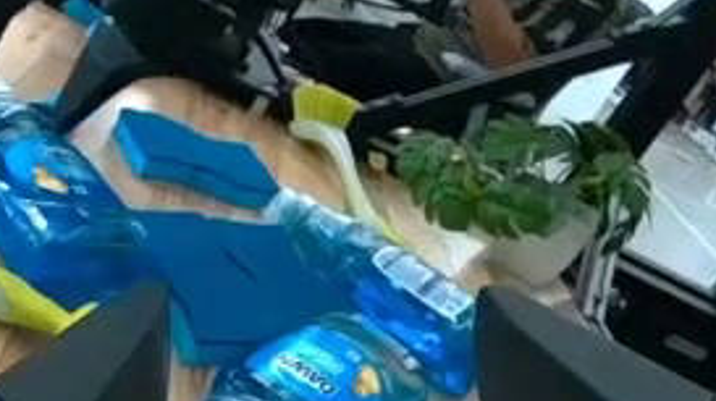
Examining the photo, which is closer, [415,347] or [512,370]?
[512,370]

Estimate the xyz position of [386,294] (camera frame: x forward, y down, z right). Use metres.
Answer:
(0.488, 0.053, 0.015)

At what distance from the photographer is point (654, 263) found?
0.914 m

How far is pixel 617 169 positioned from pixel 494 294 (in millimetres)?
625

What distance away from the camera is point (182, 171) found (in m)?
0.550

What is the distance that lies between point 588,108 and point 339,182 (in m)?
0.248

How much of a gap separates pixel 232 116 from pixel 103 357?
25.21 inches

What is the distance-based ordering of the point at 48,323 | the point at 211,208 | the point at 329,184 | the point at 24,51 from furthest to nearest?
the point at 329,184 → the point at 24,51 → the point at 211,208 → the point at 48,323

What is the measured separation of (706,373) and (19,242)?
0.749 metres

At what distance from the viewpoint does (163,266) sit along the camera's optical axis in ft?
1.390

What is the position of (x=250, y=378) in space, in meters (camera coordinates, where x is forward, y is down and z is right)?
(0.345, 0.072, -0.044)

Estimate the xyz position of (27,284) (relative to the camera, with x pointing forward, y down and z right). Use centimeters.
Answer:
(34.4, 3.5, -13.9)

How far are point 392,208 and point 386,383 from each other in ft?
1.083

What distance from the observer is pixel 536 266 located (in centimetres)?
72.2

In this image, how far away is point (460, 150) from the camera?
2.360 feet

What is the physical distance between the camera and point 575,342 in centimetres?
9.0

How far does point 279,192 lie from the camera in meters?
0.550

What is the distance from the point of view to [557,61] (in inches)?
30.64

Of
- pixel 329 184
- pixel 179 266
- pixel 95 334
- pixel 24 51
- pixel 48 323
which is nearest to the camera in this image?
pixel 95 334

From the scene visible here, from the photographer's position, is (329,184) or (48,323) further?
(329,184)

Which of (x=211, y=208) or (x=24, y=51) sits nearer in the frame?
(x=211, y=208)

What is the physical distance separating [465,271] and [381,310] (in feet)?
0.669

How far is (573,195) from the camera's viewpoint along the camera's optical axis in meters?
0.705
